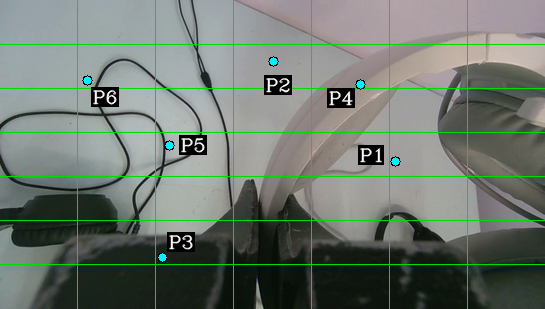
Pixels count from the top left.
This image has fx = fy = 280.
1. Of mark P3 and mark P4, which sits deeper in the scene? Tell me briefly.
Looks like mark P4.
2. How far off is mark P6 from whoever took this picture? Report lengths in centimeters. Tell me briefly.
Roughly 41.7 centimeters from the viewpoint.
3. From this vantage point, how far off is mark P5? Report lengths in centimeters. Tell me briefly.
Maybe 44.8 centimeters.
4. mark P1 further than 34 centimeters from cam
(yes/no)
yes
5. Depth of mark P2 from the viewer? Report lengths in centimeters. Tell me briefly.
57.5 centimeters or so.
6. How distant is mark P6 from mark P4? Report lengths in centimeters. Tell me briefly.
Approximately 46.2 centimeters.
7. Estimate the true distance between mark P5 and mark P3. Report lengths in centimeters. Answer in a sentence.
It comes to 44.5 centimeters.
